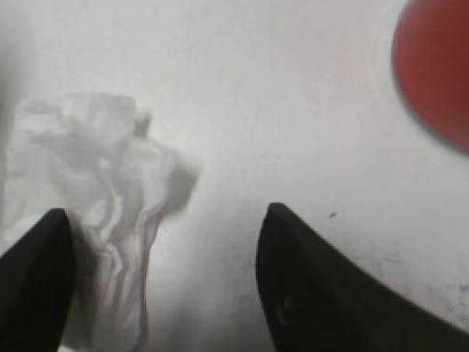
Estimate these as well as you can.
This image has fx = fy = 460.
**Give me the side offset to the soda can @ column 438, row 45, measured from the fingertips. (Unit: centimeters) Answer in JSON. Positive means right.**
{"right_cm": 5.8}

